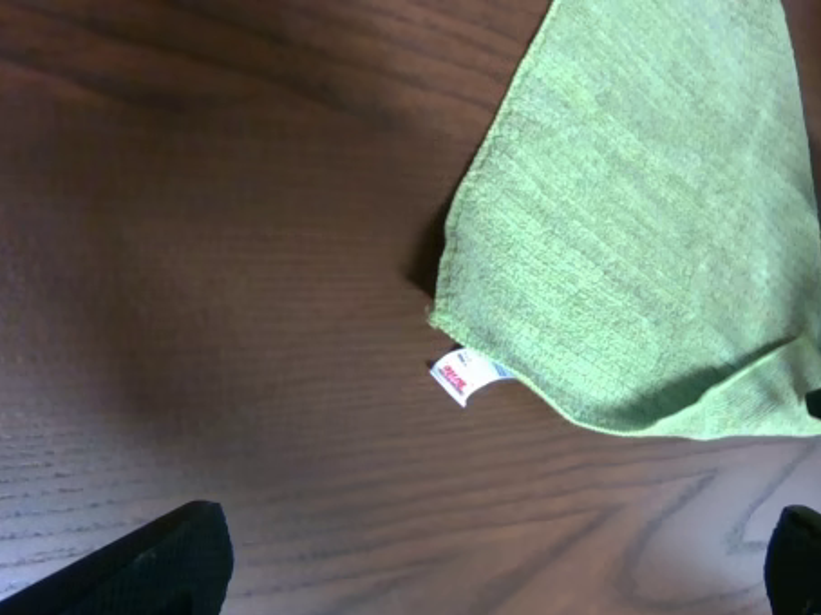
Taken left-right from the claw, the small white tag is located 11 millimeters to the left.
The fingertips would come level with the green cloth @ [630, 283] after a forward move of 216 millimeters.
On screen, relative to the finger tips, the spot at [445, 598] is lower.
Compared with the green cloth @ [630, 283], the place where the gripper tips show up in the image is lower.
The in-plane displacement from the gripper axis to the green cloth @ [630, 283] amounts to 72 millimeters to the right and 43 millimeters down.
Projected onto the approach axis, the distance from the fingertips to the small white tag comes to 151 millimeters.
